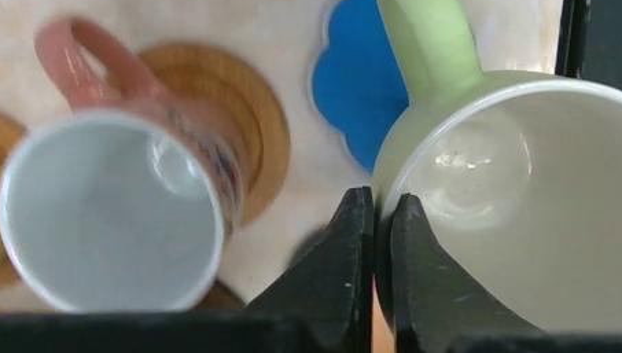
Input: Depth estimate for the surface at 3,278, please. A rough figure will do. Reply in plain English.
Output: Somewhere near 30 cm.
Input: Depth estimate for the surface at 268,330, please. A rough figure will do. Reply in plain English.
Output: Somewhere near 3 cm.
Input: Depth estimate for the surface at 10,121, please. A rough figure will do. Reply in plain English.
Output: Somewhere near 28 cm.
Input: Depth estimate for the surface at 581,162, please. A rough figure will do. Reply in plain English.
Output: Somewhere near 16 cm.
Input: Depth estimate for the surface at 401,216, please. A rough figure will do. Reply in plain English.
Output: Somewhere near 12 cm.
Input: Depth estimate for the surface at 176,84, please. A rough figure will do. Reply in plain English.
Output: Somewhere near 26 cm.
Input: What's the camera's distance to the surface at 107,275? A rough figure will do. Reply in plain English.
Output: 21 cm, roughly.
